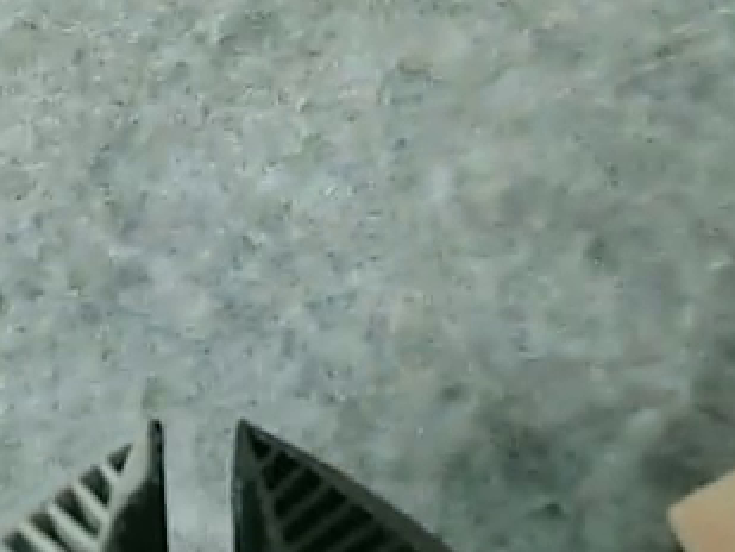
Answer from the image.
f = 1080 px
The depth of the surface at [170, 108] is 6.9 inches.
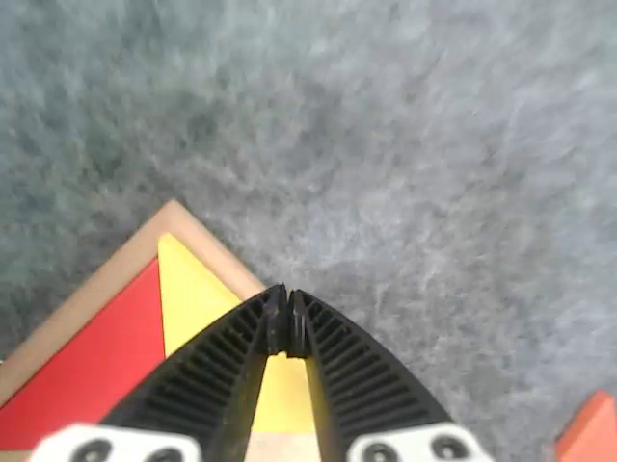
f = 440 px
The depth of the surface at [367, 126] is 6.2 inches.
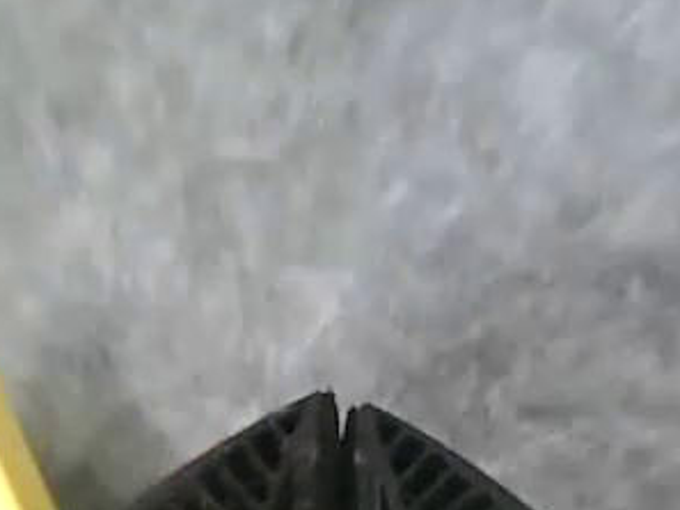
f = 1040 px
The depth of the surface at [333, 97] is 5.1 inches.
